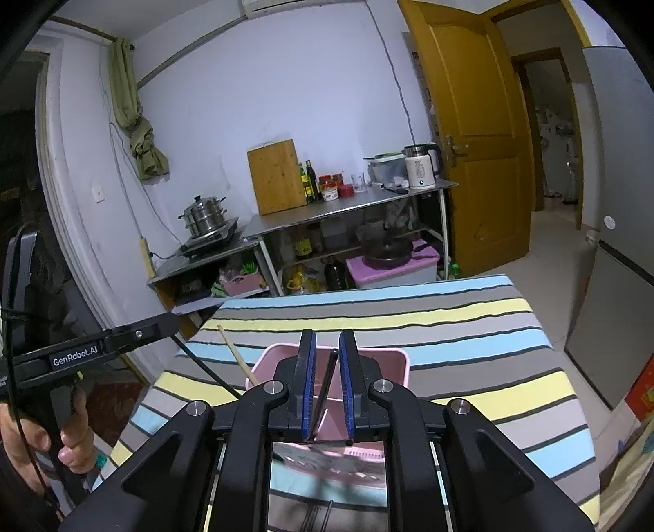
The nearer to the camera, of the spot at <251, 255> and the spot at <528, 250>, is the spot at <251, 255>.
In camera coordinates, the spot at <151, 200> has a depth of 1.35 m.
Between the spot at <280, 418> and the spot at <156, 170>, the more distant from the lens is the spot at <156, 170>.
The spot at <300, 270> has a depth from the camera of 1.69 m.
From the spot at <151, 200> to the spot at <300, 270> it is 1.16 m.
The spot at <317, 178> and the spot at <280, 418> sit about 1.60 m from each other.
